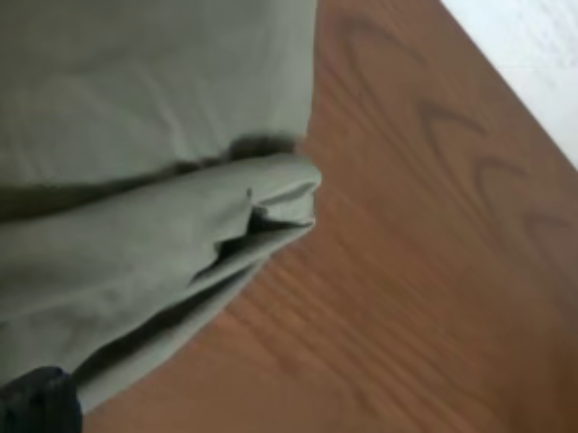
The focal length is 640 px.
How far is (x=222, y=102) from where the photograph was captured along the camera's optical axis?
27.5cm

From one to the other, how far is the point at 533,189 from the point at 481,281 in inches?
5.32

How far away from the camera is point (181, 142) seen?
260 millimetres

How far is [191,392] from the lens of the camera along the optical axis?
0.416m

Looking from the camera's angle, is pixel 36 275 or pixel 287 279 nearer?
pixel 36 275

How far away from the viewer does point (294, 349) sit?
46.5cm

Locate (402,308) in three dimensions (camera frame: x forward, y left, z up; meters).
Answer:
(0.535, -0.097, -0.077)

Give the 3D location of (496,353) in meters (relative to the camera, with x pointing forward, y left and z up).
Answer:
(0.618, -0.206, -0.136)

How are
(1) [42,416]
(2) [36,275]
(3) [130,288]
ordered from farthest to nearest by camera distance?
(3) [130,288] > (2) [36,275] > (1) [42,416]

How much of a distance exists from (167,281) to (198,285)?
0.107 ft

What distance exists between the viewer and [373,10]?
1.680 ft

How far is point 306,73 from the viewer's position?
12.98 inches

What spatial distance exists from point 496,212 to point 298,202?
1.165ft

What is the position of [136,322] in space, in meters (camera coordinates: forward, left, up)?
(0.256, 0.057, -0.040)

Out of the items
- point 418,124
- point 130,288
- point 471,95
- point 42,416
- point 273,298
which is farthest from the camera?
point 471,95

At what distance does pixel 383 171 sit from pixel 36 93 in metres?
0.337

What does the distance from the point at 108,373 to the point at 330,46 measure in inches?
12.36

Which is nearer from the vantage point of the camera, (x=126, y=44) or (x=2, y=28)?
(x=2, y=28)

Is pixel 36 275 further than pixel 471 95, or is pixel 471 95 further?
pixel 471 95

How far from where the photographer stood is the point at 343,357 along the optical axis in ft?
1.624

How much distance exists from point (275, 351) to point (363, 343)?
0.278 feet

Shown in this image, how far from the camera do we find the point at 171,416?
408mm

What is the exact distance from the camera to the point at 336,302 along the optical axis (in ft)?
1.604
